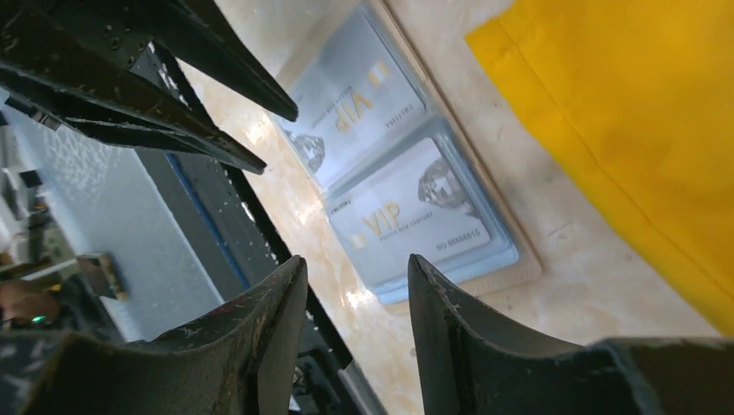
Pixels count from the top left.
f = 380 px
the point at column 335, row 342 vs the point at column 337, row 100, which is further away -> The point at column 335, row 342
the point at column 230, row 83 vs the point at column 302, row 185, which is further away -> The point at column 302, row 185
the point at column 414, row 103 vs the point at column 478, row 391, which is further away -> The point at column 414, row 103
